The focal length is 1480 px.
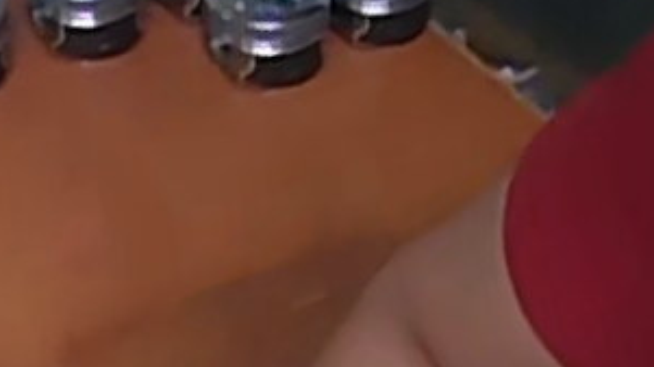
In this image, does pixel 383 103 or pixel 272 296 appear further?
pixel 383 103

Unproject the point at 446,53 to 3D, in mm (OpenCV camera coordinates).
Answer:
(81, -88, 1015)

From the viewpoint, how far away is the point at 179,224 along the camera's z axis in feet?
2.86

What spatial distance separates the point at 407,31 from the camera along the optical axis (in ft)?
3.30

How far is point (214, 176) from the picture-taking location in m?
0.91

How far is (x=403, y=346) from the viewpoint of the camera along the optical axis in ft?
1.42

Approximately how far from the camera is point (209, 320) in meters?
0.82

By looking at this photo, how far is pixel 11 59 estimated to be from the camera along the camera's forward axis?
93.9 cm

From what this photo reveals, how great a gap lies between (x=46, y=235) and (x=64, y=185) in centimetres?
4.4

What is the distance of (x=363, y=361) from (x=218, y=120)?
0.53 metres

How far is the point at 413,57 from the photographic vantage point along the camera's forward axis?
1004 millimetres

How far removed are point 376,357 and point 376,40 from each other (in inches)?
22.90

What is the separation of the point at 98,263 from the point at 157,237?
40 mm

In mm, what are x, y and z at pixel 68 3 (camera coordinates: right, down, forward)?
(-168, -117, 950)

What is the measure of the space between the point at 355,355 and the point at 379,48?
1.886 feet

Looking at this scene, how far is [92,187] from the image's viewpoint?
0.90 metres

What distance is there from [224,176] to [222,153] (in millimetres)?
24

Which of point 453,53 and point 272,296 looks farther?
point 453,53

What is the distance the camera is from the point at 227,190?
899 millimetres

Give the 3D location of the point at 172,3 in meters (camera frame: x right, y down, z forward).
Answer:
(-0.105, -0.123, 1.002)
